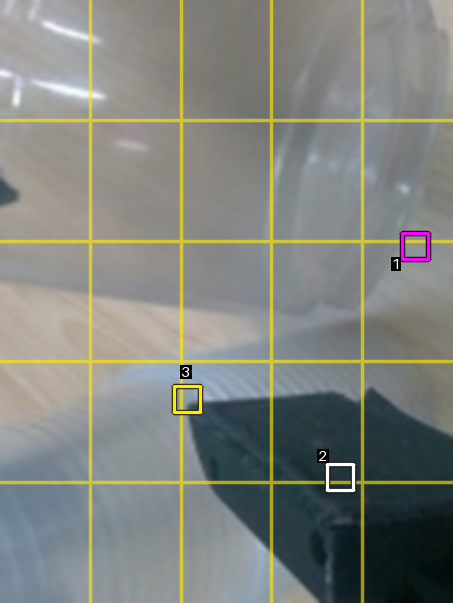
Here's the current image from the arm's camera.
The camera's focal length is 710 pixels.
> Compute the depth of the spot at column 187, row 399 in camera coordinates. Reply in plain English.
It's 0.183 m away.
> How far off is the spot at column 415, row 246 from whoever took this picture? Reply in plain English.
Estimated at 0.235 m.
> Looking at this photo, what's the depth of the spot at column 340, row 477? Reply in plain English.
0.079 m.
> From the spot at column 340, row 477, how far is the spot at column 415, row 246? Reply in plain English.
It's about 0.169 m.
